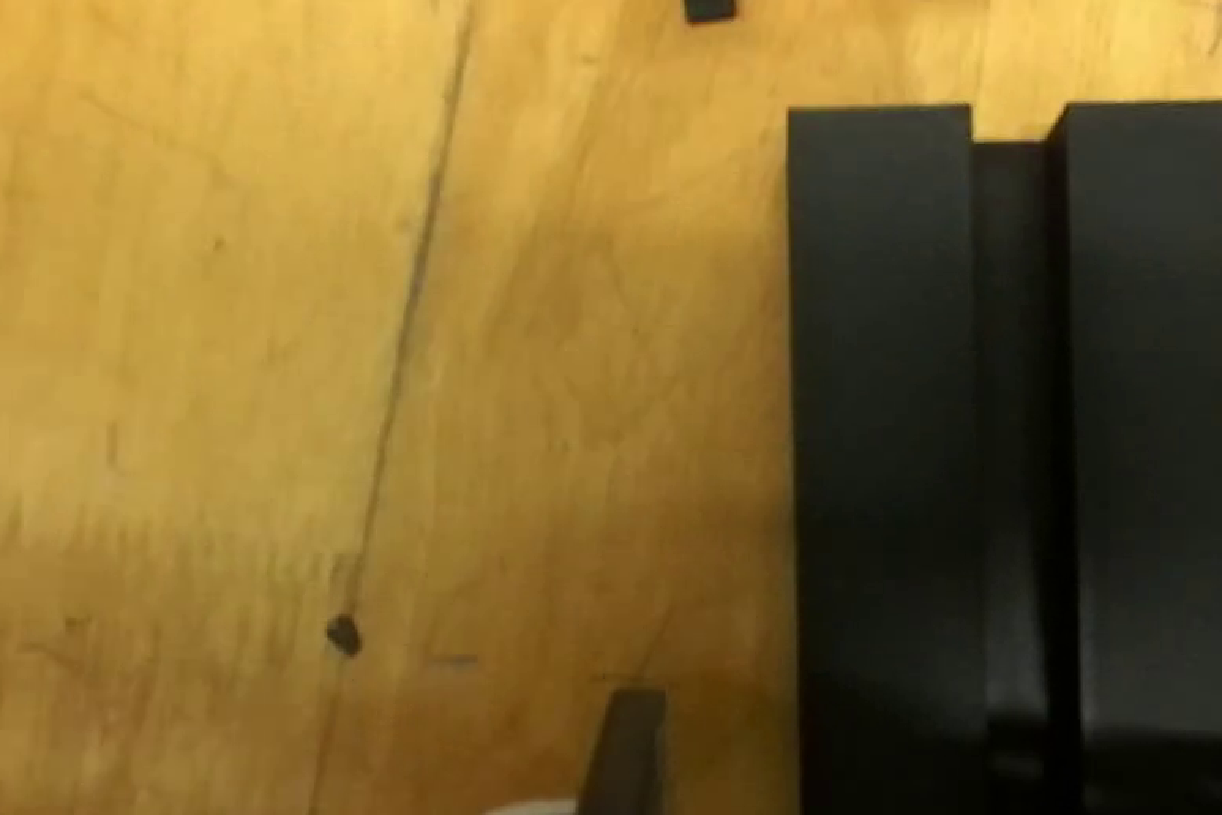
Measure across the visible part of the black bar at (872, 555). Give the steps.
True span ≈ 2.5 cm
Opposite edges: (797, 557), (982, 553)
Apparent span = √((982 − 797)² + (557 − 553)²) = 185 px
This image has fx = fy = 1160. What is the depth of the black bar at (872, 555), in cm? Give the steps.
Distance from the camera = focal length × true span / apparent span = 1160 × 2.5 / 185 = 15.7 cm
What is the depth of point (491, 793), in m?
0.171
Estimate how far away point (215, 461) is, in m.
0.172
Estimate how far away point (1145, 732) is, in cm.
15.6
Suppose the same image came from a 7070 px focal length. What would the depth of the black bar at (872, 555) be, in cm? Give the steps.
Distance from the camera = focal length × true span / apparent span = 7070 × 2.5 / 185 = 95.5 cm
